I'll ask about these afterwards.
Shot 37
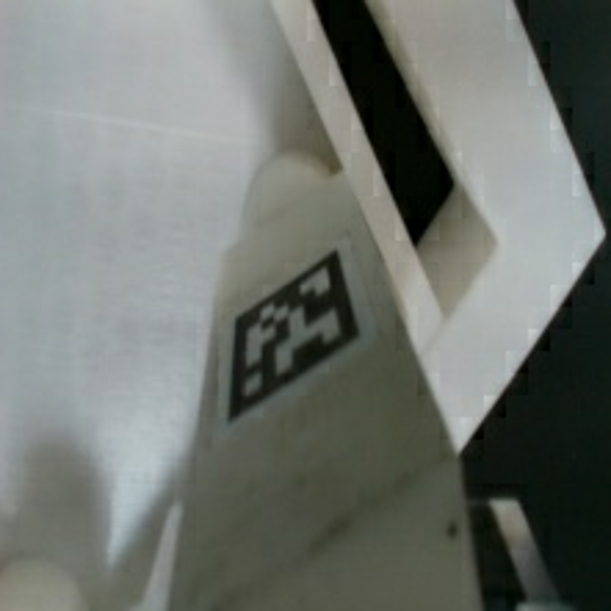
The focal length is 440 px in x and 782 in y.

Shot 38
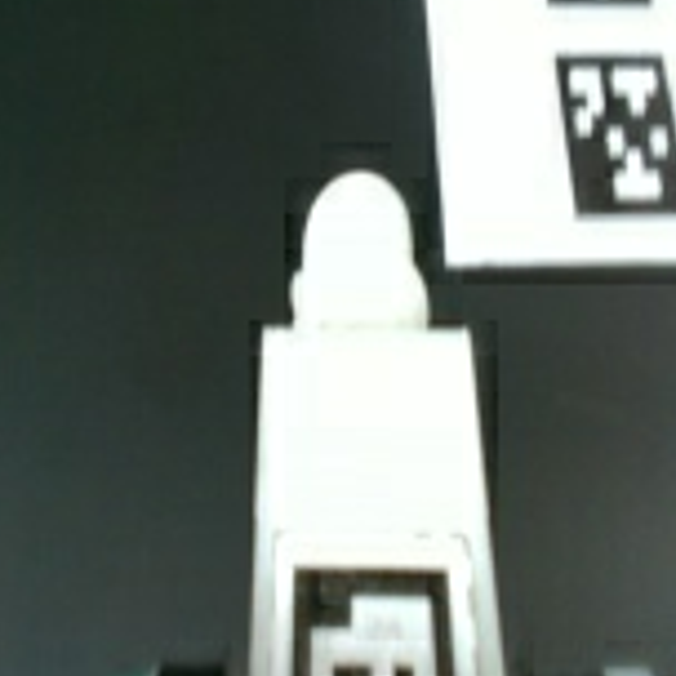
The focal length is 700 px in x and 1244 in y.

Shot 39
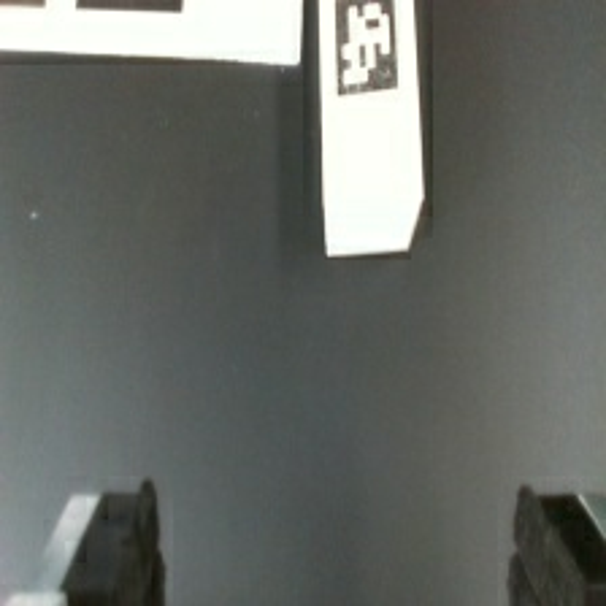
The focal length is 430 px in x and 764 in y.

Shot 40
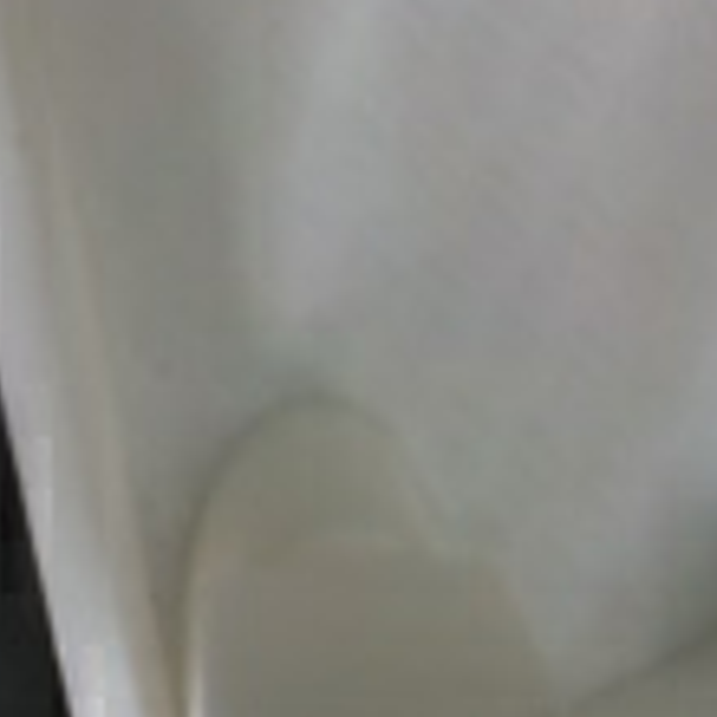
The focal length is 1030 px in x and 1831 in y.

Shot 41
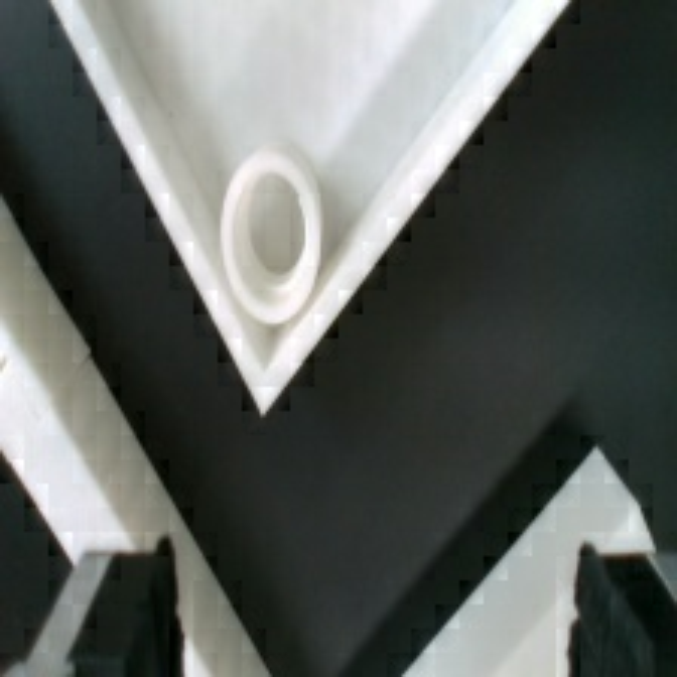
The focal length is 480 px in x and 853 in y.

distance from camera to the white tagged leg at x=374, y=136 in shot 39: 133 millimetres
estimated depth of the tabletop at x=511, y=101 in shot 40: 130 millimetres
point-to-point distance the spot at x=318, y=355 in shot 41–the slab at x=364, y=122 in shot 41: 55 millimetres
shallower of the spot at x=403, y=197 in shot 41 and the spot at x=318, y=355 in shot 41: the spot at x=403, y=197 in shot 41
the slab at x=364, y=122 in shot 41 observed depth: 180 millimetres
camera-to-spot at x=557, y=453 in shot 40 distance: 138 millimetres
